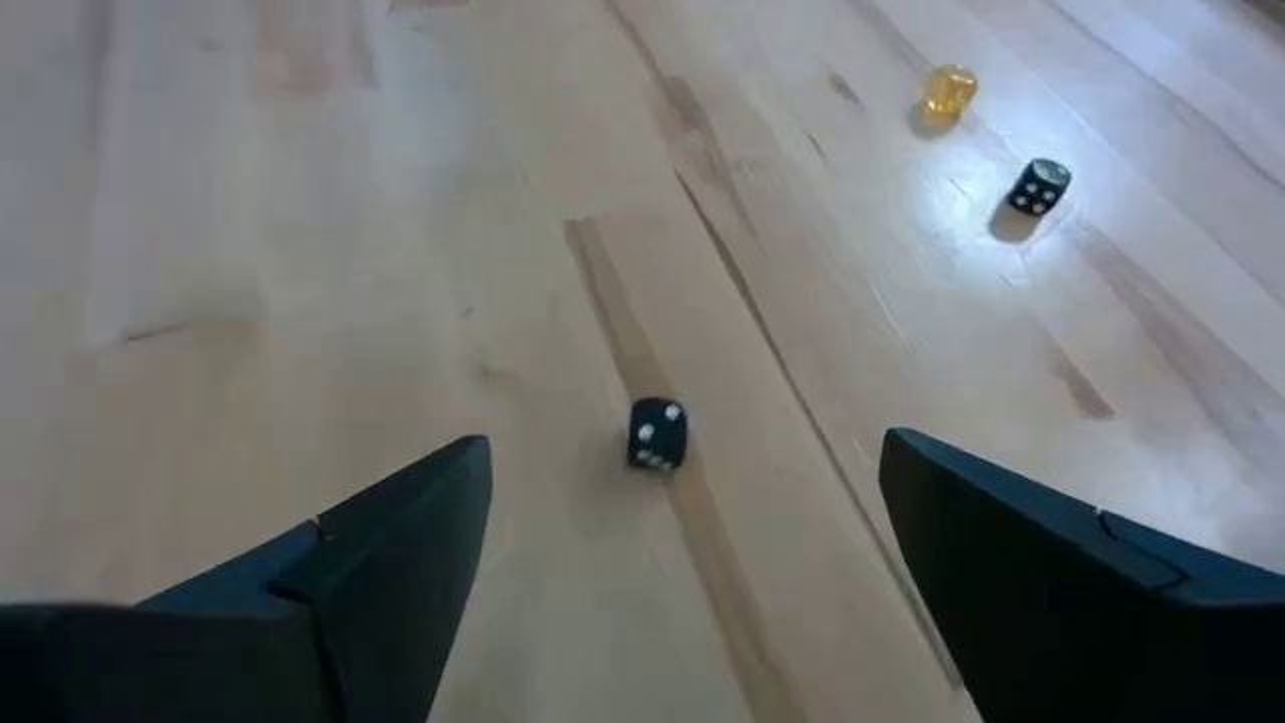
the small black die seen at (657, 418) grip opening: 0.013 metres
camera range to the small black die seen at (657, 418): 0.156 metres
